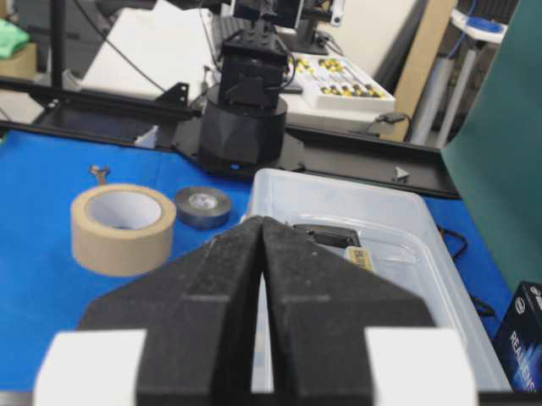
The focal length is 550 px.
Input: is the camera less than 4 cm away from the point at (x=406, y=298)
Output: no
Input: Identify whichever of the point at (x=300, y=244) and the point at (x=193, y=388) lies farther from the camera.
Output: The point at (x=300, y=244) is further.
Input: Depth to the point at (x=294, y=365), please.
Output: Somewhere near 7.6 cm.
